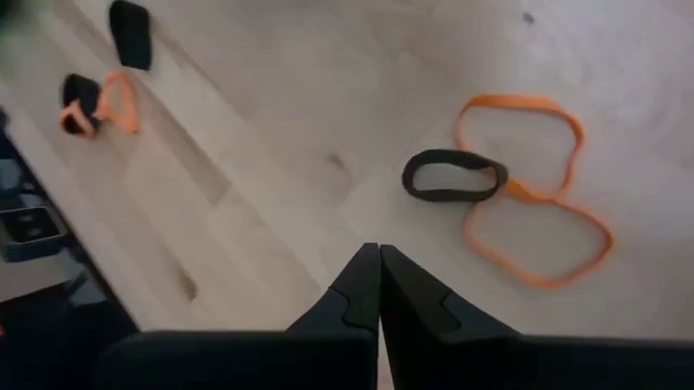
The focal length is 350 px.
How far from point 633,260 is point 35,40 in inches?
21.14

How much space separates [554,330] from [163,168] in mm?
306

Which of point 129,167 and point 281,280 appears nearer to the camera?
point 281,280

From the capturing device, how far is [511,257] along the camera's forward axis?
19.1 centimetres

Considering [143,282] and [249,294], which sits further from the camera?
[143,282]

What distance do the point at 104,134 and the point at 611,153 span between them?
0.39 metres

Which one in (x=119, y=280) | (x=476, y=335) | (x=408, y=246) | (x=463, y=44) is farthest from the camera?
(x=119, y=280)

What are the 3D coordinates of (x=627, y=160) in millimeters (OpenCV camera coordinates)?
(133, -18, 166)

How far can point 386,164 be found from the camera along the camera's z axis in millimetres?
216

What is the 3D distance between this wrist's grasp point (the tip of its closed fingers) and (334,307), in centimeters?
4.6

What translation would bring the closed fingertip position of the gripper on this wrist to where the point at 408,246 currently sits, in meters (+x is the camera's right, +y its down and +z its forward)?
(0.026, 0.011, 0.106)

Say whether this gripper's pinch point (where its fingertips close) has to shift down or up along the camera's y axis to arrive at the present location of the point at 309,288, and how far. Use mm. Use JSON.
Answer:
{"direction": "down", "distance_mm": 45}

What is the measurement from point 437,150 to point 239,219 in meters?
0.16

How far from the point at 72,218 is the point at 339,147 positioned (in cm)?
31.8

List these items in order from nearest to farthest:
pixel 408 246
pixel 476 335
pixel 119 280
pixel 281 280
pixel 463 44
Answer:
pixel 476 335 → pixel 463 44 → pixel 408 246 → pixel 281 280 → pixel 119 280

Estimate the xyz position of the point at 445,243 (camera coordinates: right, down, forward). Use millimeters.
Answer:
(56, 26, 205)

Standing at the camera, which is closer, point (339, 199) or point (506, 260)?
point (506, 260)

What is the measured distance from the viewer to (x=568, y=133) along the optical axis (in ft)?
0.57

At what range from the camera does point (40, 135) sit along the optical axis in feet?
1.22

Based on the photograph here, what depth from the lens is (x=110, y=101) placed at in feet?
1.04

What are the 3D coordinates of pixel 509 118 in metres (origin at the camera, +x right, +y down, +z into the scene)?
(0.085, -0.042, 0.185)

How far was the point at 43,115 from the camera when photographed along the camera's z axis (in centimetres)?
36.7

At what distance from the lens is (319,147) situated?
0.23m

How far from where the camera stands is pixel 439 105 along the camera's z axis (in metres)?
0.20

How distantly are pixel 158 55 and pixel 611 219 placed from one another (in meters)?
0.34

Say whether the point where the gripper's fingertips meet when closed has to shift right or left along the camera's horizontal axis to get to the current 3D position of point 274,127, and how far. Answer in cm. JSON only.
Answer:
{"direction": "left", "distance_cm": 6.2}

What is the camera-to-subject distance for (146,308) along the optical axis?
1.065 feet
